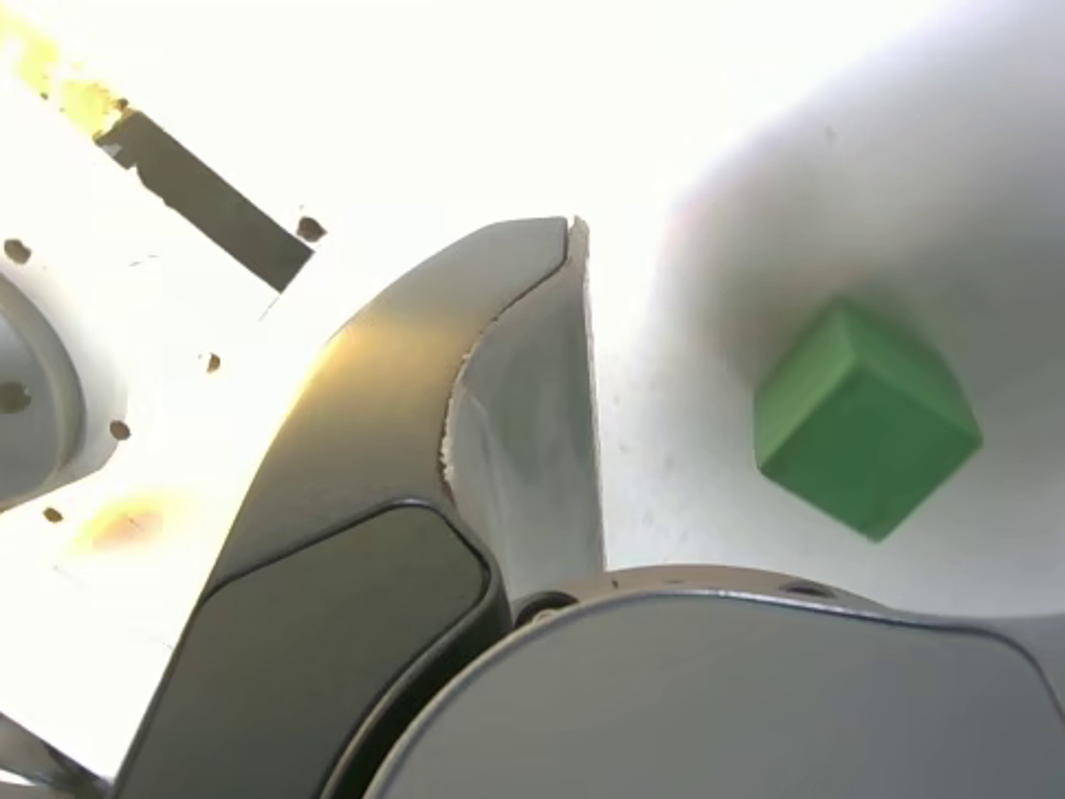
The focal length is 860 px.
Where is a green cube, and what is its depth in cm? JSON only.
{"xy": [865, 419], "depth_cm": 20.7}
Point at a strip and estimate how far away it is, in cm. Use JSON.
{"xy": [210, 201], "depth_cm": 25.6}
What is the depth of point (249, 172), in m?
0.250
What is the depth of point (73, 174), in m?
0.259
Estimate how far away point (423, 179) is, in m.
0.243
